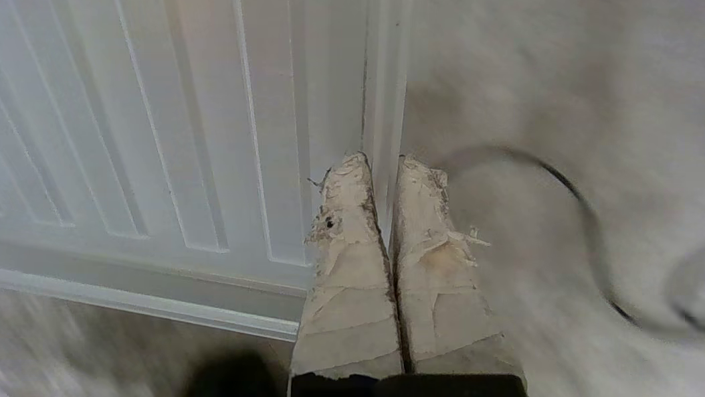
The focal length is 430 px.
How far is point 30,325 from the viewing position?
0.629m

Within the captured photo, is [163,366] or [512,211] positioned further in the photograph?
[163,366]

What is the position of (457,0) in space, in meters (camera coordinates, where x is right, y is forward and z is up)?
(0.100, 0.409, 0.189)

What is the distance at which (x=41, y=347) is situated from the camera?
64.1 cm

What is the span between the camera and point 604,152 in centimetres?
43.6

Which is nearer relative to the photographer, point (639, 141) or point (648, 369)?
point (639, 141)

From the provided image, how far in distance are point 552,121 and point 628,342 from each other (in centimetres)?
28.1

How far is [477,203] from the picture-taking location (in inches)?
18.55

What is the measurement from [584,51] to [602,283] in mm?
252

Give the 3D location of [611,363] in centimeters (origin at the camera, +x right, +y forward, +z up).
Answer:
(30.8, 51.6, -19.7)

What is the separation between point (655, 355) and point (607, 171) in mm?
239

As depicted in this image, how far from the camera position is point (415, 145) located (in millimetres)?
460

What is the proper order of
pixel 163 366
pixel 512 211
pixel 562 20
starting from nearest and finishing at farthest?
pixel 562 20 → pixel 512 211 → pixel 163 366

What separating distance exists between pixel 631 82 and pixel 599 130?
5.1 centimetres

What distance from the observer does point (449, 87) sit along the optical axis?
0.436 meters

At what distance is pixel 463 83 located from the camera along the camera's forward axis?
0.433m

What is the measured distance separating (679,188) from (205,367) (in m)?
0.620

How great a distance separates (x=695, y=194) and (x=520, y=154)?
179 millimetres

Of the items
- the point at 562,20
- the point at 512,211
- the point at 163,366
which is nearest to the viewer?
the point at 562,20

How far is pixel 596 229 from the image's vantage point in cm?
46.3

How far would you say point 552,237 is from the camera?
0.472 meters

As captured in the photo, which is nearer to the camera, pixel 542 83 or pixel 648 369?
pixel 542 83

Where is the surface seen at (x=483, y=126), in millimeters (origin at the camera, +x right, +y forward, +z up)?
(134, 444, 74)
